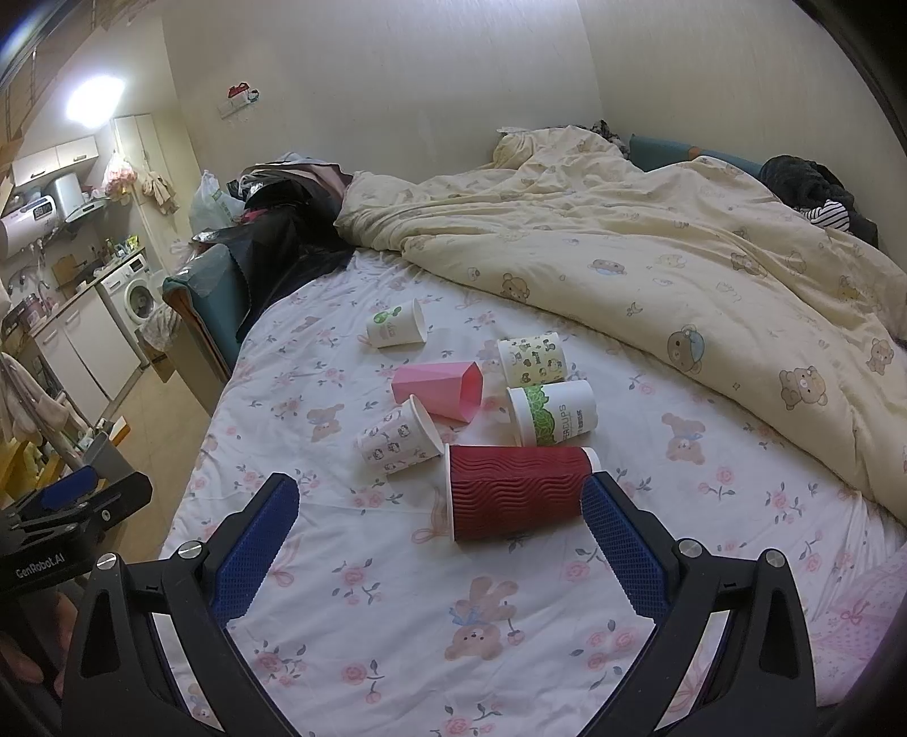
the depth move for the panda-print cup at [397, 445] to reach the green logo, relative to the camera, is farther
For the green-banded white cup at [553, 420] to get to the panda-print cup at [397, 445], it must be dragged across the image to the left.
Since the green logo won't move, the patterned cream cup at [533, 355] must go to the left in the image to meet it.
the depth move for the green logo to reach the green-banded white cup at [553, 420], relative to the camera, is closer
In image terms, the vertical direction the panda-print cup at [397, 445] must move to reach the green logo is up.
the depth move for the red ribbed cup at [516, 491] to reach the pink cup at [440, 392], relative to the camera, is farther
Pushing the red ribbed cup at [516, 491] to the patterned cream cup at [533, 355] moves it, in depth from the camera, farther
